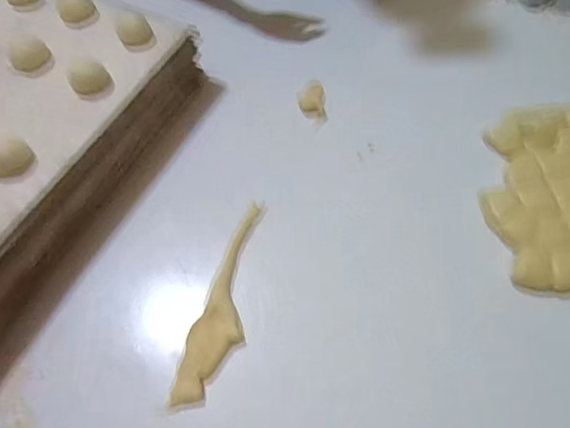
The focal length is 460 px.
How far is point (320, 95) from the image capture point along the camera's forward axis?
2.481 ft

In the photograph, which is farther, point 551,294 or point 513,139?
point 513,139

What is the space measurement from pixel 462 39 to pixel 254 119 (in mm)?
421

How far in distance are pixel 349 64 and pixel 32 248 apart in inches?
22.55

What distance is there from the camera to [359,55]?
0.827 meters

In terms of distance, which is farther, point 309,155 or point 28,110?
point 309,155

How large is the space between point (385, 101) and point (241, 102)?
25.3 cm

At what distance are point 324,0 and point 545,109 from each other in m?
0.454

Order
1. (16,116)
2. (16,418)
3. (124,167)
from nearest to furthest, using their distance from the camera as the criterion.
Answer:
(16,418) → (16,116) → (124,167)

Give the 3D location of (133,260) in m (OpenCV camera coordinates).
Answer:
(-0.206, 0.063, 0.645)

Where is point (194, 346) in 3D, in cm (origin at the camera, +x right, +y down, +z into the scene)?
(-10.5, 15.4, 55.4)

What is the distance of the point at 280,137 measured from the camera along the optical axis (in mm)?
738

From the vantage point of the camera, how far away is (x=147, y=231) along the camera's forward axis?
66.6 centimetres

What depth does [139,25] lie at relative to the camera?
2.174ft

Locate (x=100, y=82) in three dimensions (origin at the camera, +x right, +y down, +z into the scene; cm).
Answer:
(-24.8, -17.8, 62.2)

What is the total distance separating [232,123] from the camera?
748 millimetres

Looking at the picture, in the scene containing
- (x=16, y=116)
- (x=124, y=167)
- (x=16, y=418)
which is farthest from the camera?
(x=124, y=167)

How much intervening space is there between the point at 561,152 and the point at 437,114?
210 mm

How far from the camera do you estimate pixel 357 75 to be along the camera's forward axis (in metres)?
0.802

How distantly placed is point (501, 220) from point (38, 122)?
626mm

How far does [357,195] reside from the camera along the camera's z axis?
2.350 ft

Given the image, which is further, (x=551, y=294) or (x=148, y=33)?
(x=148, y=33)

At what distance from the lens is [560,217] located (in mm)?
624
